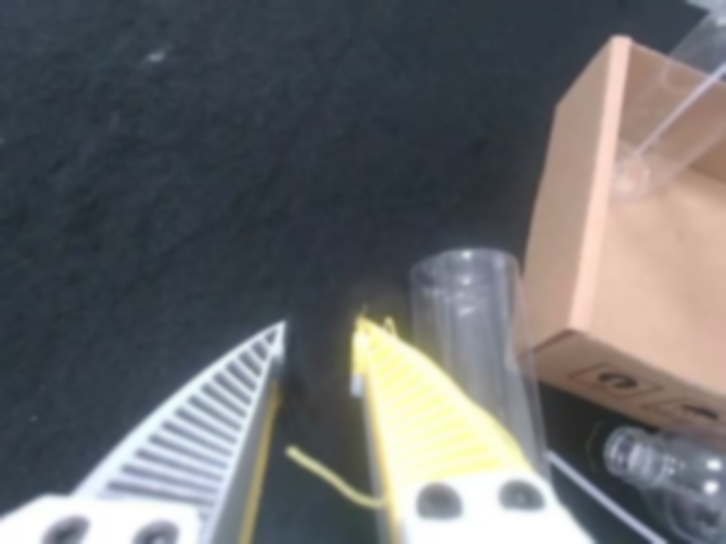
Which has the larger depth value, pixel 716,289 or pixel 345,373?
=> Pixel 716,289
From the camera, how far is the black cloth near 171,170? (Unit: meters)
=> 0.223 m
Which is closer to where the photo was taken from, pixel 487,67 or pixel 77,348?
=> Pixel 77,348
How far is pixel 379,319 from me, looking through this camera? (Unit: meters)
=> 0.210 m
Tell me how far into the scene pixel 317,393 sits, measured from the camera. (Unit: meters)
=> 0.194 m
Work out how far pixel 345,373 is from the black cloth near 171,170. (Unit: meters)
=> 0.114 m
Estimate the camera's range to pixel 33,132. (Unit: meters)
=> 0.219 m
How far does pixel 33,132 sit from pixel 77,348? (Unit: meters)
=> 0.099 m
